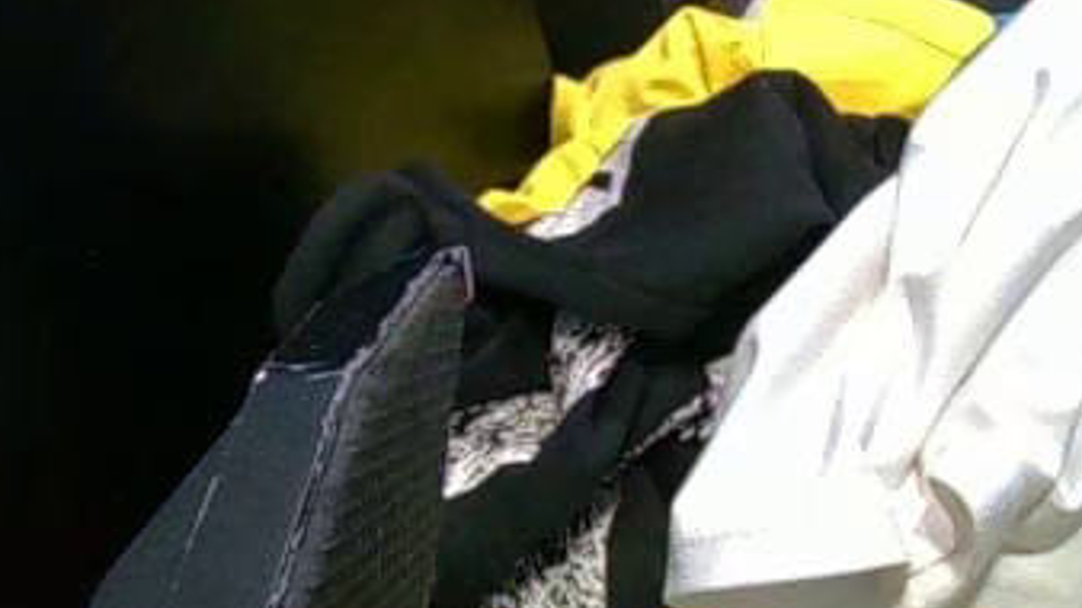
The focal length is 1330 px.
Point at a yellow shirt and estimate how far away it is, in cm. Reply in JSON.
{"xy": [875, 46], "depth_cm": 41.1}
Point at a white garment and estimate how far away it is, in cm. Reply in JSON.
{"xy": [961, 430], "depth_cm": 26.6}
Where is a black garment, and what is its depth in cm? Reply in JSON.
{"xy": [741, 177], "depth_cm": 30.5}
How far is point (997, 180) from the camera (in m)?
0.283
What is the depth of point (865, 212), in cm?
29.6
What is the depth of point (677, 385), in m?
0.300
